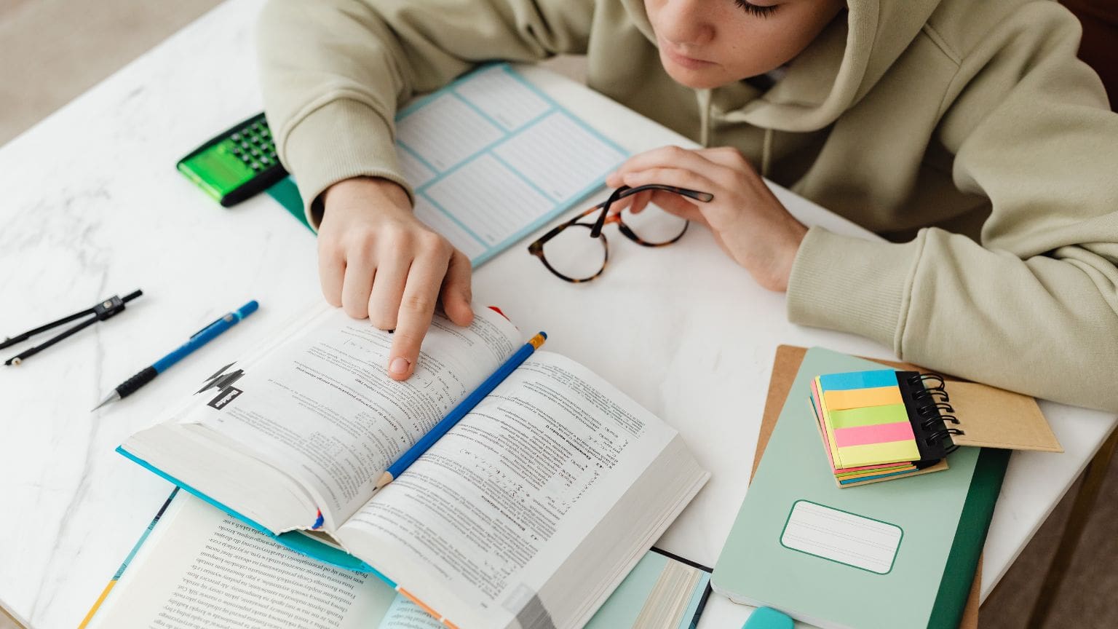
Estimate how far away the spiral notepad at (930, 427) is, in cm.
72.2
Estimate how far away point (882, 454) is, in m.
0.69
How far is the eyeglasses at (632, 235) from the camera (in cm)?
91.1
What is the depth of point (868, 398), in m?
0.74
